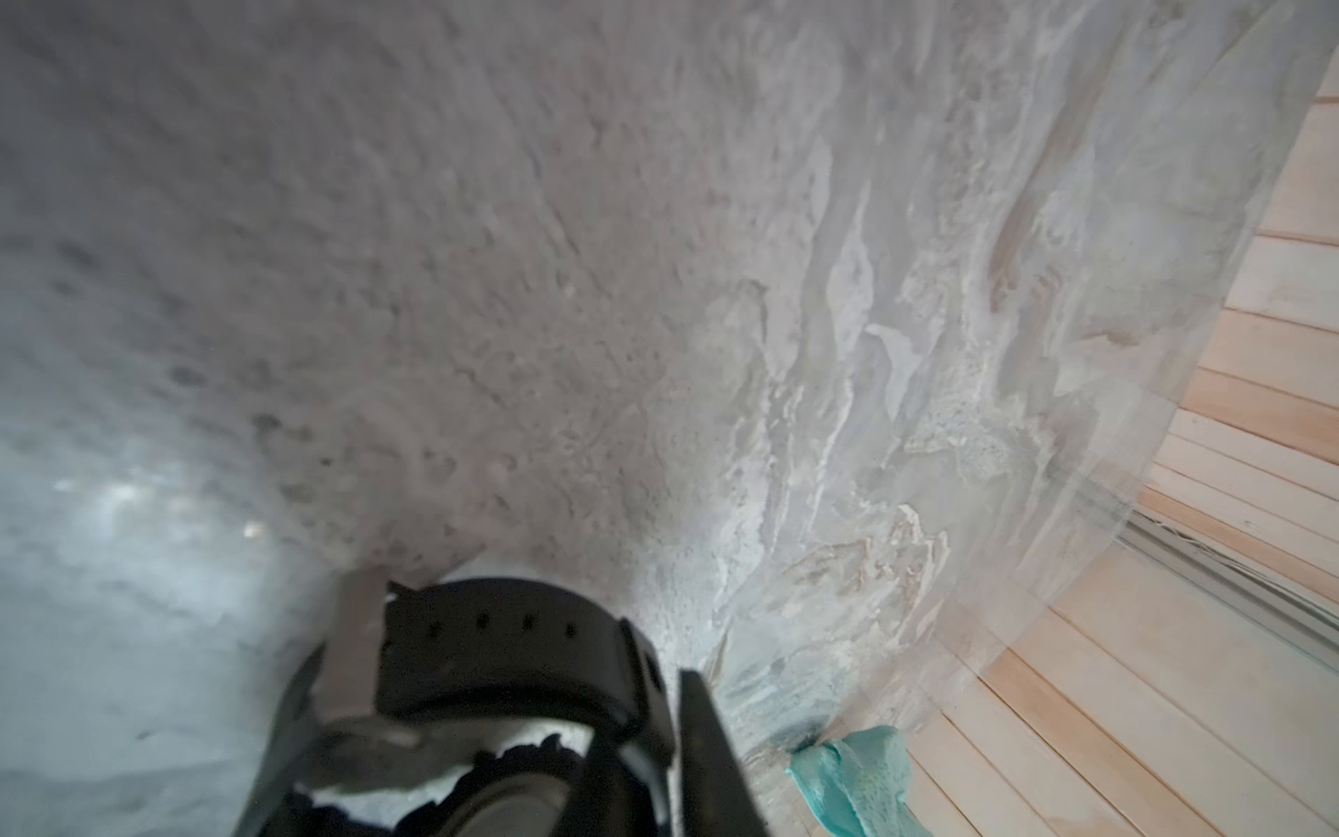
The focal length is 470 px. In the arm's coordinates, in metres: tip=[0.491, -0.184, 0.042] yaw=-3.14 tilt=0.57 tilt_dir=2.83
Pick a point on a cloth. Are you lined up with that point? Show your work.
Cloth: pixel (853, 774)
Going straight down, the gripper lands at: (615, 616)
Gap right in the picture ~ 0.129 m
Gap up in the picture ~ -0.217 m
Picture right, in the arm's axes = (cos(yaw), sin(yaw)) = (cos(-3.14), sin(-3.14)) = (-1.000, -0.002)
Picture up, in the arm's axes = (-sin(yaw), cos(yaw)) = (0.002, -1.000)
Move = gap right * picture right + gap up * picture up = 0.129 * (-1.000, -0.002) + (-0.217) * (0.002, -1.000) = (-0.129, 0.217) m
Target = tip + move = (0.491, -0.184) + (-0.129, 0.217) = (0.362, 0.033) m
Length of the move = sqrt((-0.129)**2 + 0.217**2) = 0.252 m
Lined up (within 0.02 m)? 0.252 >= 0.02, so no
